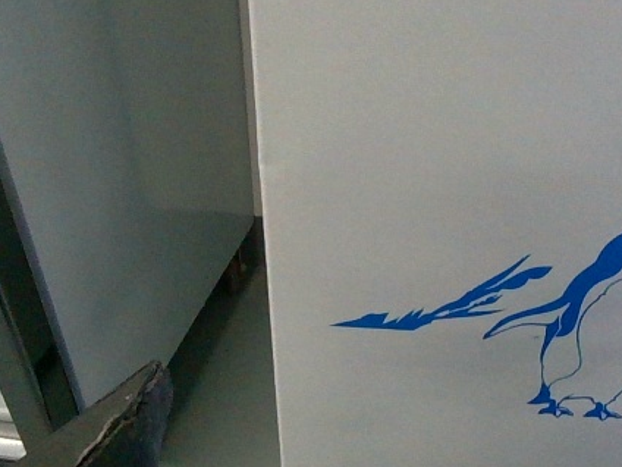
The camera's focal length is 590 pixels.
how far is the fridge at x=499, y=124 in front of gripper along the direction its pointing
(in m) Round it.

0.15 meters

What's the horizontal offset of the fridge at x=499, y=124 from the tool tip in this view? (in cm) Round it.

Right: 5 centimeters

